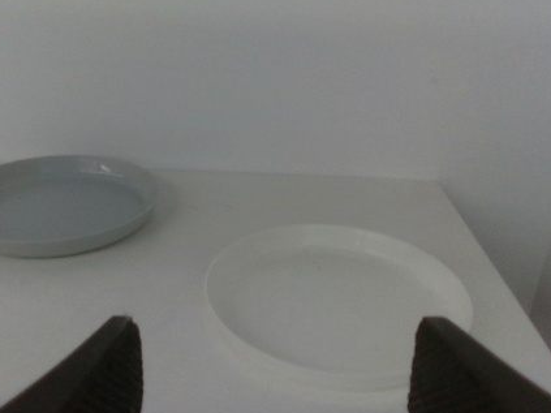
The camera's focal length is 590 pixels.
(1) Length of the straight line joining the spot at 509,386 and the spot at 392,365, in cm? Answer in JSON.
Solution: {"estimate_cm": 31.0}
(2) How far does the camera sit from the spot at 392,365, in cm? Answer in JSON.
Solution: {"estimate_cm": 38.6}
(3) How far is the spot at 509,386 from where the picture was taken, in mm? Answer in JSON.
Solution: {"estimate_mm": 89}
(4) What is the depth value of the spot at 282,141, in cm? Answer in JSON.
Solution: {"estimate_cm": 65.0}
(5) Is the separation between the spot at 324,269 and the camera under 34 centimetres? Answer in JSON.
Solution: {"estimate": false}
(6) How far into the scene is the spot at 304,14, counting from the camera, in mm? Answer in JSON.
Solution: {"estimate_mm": 591}
